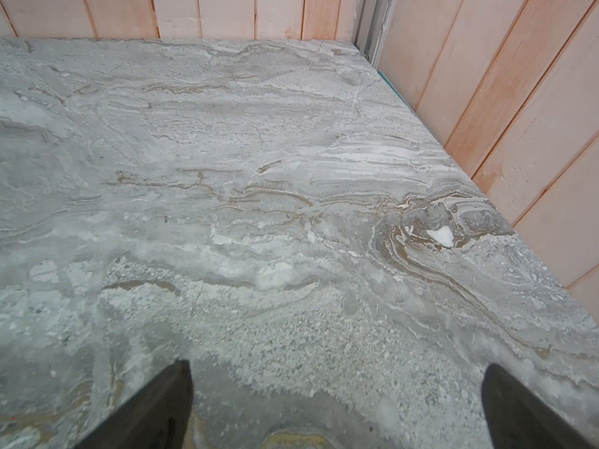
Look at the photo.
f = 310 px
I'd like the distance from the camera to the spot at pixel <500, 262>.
~224 millimeters
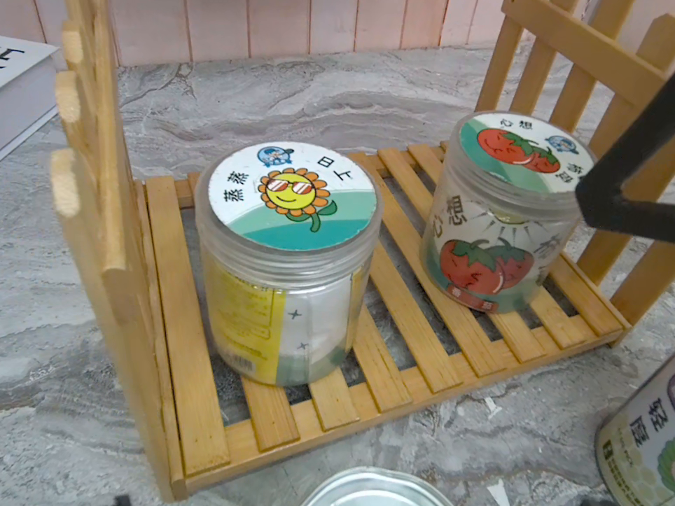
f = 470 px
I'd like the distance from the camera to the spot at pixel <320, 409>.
~232 millimeters
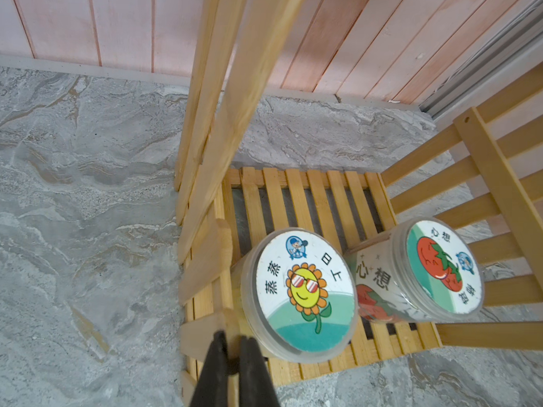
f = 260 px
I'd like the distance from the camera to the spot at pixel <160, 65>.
~338 millimeters
